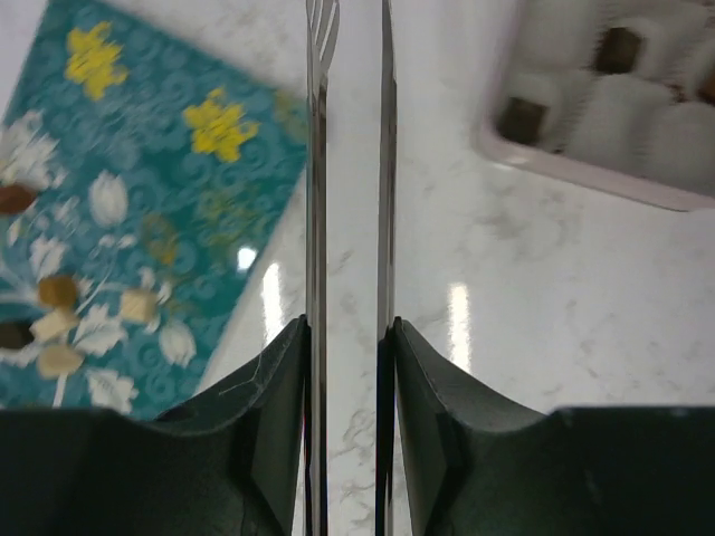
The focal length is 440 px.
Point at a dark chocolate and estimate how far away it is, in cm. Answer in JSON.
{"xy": [522, 117], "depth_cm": 31.7}
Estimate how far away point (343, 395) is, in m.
0.38
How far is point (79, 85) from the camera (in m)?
0.38
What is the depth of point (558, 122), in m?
0.32
